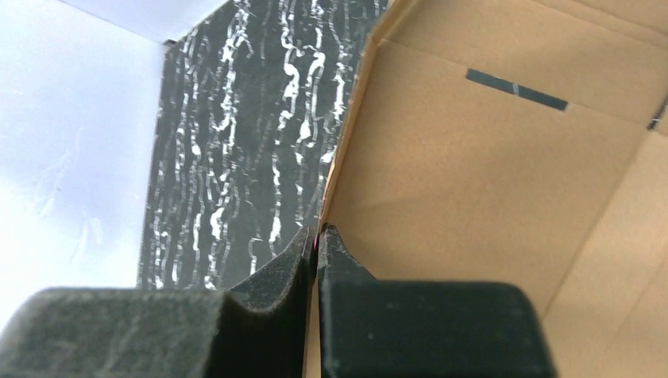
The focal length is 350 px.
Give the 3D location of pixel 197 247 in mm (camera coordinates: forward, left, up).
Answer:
(481, 191, -82)

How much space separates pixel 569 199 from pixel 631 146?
0.043m

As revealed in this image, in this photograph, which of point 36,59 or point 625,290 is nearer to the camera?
point 625,290

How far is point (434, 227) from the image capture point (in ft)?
0.628

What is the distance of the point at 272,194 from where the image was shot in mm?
386

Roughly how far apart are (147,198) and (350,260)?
64.0cm

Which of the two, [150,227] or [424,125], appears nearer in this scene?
[424,125]

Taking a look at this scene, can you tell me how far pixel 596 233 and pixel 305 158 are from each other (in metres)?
0.250

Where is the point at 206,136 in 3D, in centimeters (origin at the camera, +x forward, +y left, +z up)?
(51.5, 19.1, 7.8)

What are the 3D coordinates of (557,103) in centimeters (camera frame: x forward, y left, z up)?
(18.7, -12.2, 4.7)

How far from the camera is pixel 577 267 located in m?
0.195

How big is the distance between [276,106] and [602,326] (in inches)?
13.88

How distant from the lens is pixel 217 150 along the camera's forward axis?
486 millimetres

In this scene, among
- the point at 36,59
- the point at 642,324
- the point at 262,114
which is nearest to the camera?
the point at 642,324

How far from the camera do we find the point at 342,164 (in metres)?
0.193

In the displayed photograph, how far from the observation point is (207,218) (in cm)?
47.3

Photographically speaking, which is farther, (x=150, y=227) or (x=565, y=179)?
(x=150, y=227)

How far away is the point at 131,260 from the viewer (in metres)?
0.628

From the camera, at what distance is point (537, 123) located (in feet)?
0.616

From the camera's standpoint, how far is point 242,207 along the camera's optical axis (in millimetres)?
420

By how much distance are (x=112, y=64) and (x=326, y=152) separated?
55.1 centimetres

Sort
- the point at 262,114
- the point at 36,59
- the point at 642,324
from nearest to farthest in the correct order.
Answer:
the point at 642,324
the point at 262,114
the point at 36,59
